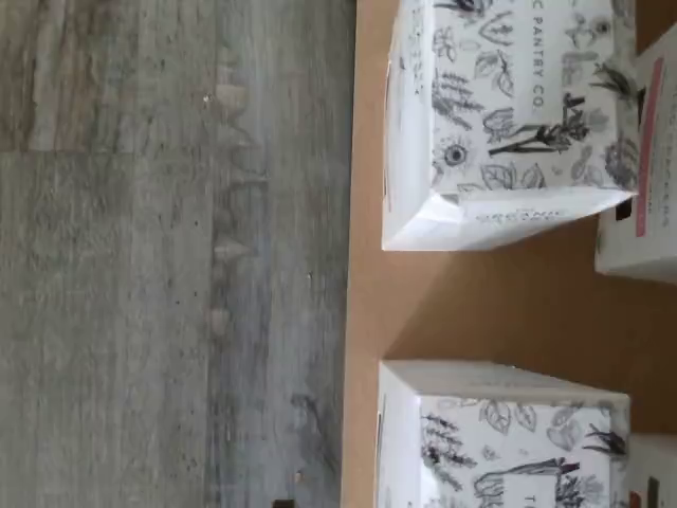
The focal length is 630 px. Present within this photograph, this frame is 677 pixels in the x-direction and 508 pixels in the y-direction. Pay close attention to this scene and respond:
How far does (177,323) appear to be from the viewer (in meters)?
0.438

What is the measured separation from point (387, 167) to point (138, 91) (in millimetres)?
219

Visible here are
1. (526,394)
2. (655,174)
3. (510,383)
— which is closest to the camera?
(526,394)

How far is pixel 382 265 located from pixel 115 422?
0.697ft

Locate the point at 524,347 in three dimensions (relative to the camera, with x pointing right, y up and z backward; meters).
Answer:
(0.103, -0.048, -0.373)

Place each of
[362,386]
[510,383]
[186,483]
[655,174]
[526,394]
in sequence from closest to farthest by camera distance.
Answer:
[526,394] → [510,383] → [655,174] → [362,386] → [186,483]

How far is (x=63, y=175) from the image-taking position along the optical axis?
0.441 meters

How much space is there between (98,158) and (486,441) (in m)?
0.356

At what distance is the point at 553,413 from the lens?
18.5 centimetres

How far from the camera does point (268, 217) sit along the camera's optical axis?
1.467 ft

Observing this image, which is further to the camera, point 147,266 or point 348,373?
point 147,266

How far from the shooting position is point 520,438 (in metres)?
0.185

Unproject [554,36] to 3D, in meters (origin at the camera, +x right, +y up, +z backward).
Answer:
(0.063, 0.070, -0.196)

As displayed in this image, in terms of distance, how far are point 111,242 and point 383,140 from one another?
0.204 metres

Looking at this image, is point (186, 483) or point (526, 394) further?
point (186, 483)

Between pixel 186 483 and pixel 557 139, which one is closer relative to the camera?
pixel 557 139

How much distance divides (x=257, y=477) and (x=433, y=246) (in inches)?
8.28

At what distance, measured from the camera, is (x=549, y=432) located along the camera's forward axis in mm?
185

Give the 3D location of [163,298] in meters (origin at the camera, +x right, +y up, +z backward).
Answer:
(-0.126, -0.023, -0.439)

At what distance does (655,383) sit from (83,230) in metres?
0.376

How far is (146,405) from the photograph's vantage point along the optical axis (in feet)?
1.421

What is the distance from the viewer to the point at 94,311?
1.428ft

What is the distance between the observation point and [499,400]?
187 mm
